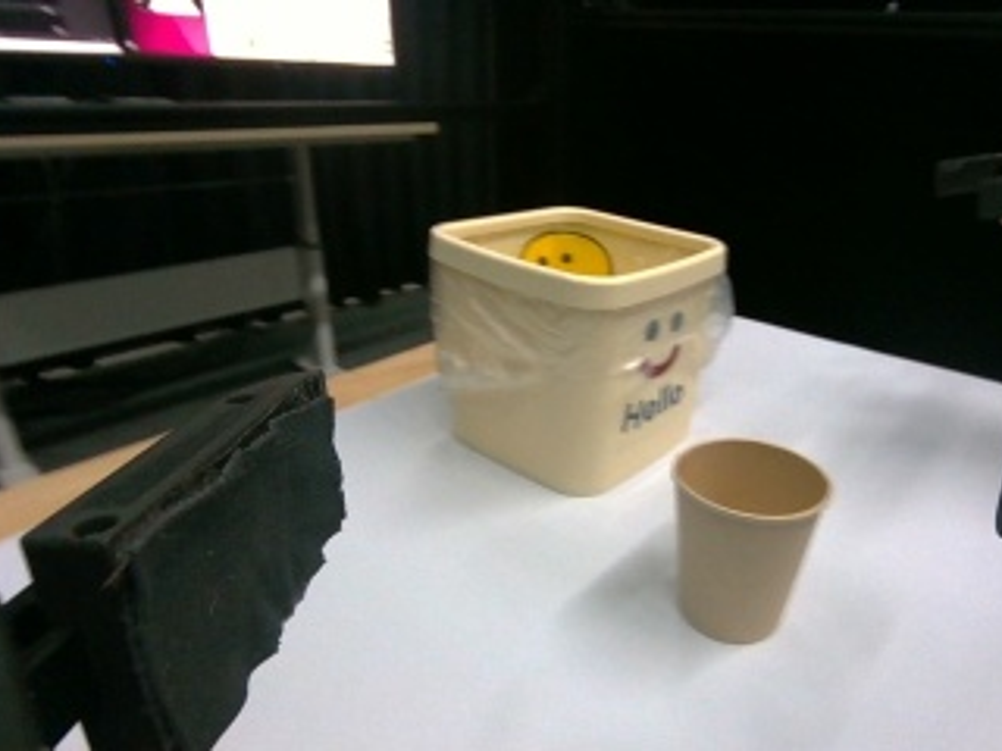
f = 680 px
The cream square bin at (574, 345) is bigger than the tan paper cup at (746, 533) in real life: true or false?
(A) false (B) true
(B) true
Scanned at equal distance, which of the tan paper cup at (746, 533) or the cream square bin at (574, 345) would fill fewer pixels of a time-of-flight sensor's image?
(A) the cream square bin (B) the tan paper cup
(B) the tan paper cup
